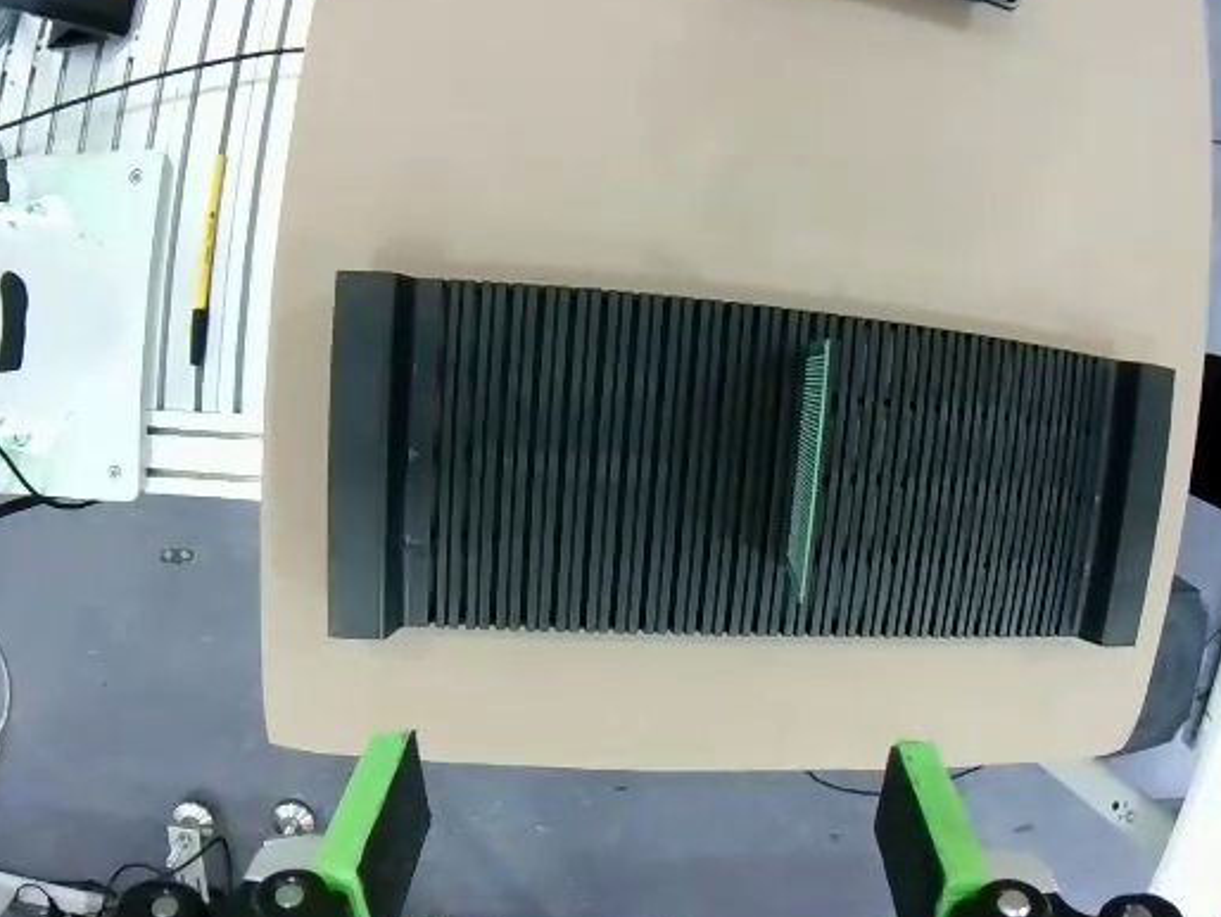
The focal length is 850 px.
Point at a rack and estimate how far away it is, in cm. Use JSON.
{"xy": [595, 462], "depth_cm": 43.2}
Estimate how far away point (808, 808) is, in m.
1.544
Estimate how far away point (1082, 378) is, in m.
0.467
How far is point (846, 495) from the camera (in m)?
0.457
